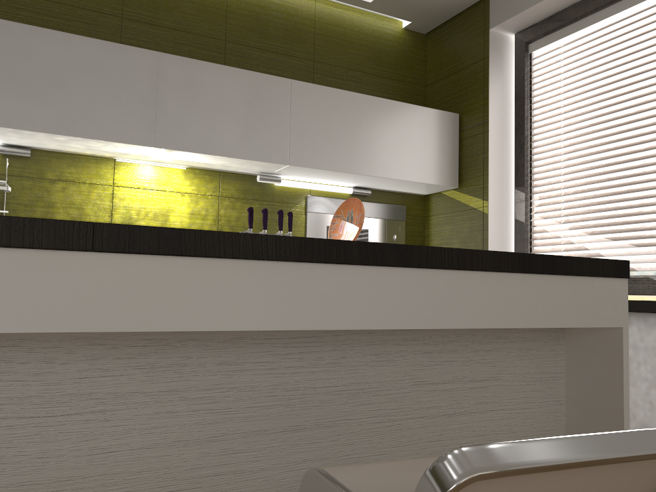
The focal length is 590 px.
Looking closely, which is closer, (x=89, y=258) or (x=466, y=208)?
(x=89, y=258)

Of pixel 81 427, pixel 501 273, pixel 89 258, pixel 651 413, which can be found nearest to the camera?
pixel 89 258

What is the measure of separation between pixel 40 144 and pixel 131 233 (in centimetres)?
179

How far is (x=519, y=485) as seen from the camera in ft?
2.24

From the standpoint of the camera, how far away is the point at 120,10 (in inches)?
113

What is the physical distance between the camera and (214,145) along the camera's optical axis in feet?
8.86

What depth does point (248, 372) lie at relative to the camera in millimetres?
1382

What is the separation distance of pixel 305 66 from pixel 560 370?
2205 millimetres

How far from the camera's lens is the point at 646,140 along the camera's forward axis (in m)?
2.58

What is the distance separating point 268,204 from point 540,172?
145cm

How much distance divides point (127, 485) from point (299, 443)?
15.9 inches

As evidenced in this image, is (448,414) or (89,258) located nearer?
(89,258)

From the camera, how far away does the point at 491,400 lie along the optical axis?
5.65ft

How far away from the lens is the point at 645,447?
707 millimetres

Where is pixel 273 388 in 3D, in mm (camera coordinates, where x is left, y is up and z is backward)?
(130, -342, -1408)

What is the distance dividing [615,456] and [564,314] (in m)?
0.97

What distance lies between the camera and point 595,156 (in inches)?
429

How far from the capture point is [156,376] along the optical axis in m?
1.28

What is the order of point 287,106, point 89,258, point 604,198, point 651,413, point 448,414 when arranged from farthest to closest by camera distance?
point 604,198
point 287,106
point 651,413
point 448,414
point 89,258

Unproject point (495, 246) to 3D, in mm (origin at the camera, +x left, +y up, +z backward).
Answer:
(-901, -4, -3163)

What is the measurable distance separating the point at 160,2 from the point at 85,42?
25.1 inches

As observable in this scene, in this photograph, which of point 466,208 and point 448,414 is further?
point 466,208

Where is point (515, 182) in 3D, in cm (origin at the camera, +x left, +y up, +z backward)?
(-102, 35, -320)
